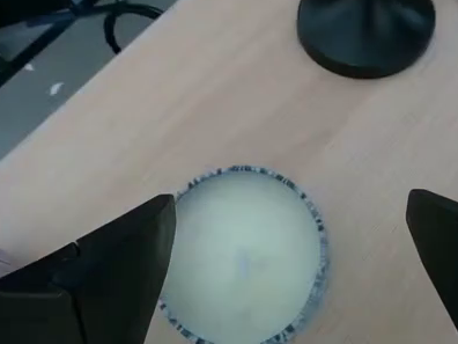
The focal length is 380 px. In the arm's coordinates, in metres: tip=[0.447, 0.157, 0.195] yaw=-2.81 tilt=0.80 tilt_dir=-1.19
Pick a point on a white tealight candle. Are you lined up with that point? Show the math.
White tealight candle: at (245, 254)
Where the gripper would land if it went straight down: (286, 237)
Gap right in the image ≈ -0.014 m
Gap up in the image ≈ -0.010 m
Image right, in the arm's axes = (cos(yaw), sin(yaw)) = (cos(-2.81), sin(-2.81)) = (-0.946, -0.326)
Image up, in the arm's axes = (-sin(yaw), cos(yaw)) = (0.326, -0.946)
Move = gap right * image right + gap up * image up = -0.014 * (-0.946, -0.326) + (-0.010) * (0.326, -0.946) = (0.010, 0.014) m
Target = tip + move = (0.447, 0.157) + (0.010, 0.014) = (0.457, 0.171) m
Length of the move = sqrt(0.010^2 + 0.014^2) = 0.017 m
Lined up (within 0.02 m)? 0.017 < 0.02, so yes
